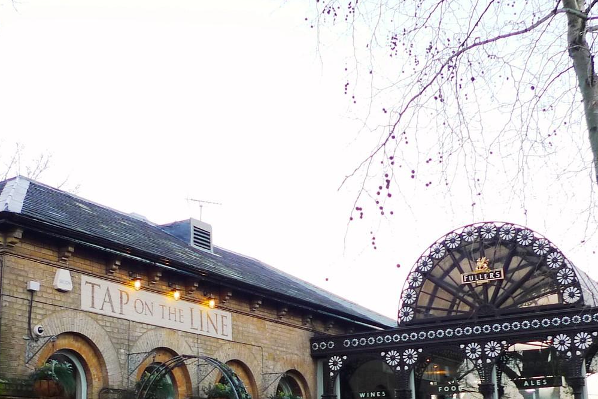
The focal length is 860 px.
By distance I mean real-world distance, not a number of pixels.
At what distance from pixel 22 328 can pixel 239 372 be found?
18.8ft

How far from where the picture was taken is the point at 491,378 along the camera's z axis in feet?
54.2

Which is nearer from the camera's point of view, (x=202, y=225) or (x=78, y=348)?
(x=78, y=348)

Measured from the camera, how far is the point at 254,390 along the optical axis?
16.6m

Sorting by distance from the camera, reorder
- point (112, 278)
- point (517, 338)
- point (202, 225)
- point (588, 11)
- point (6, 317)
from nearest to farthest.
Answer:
point (588, 11) < point (6, 317) < point (112, 278) < point (517, 338) < point (202, 225)

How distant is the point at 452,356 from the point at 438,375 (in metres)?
0.60

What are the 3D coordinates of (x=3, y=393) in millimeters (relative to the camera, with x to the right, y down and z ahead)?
(-3884, 2541, 10973)

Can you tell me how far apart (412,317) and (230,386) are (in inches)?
318

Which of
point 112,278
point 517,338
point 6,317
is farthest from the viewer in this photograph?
point 517,338

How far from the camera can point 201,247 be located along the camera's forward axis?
19.2 m

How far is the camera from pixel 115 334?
43.5ft

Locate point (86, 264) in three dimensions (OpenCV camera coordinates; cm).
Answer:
(-325, 99, 1298)

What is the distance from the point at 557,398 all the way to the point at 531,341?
1532mm

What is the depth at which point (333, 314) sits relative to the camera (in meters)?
19.4

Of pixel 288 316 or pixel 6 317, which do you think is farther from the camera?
pixel 288 316

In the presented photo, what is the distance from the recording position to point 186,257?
1645 centimetres

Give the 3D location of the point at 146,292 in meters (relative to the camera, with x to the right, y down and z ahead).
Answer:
(-2.55, 1.54, 14.18)

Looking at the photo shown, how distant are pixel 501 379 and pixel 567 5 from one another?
10.1m

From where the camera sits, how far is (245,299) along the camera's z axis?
16.7 m

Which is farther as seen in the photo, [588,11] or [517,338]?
[517,338]

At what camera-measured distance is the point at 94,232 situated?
13354 millimetres

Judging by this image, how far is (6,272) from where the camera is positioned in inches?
453

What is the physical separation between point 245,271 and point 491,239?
5371 mm
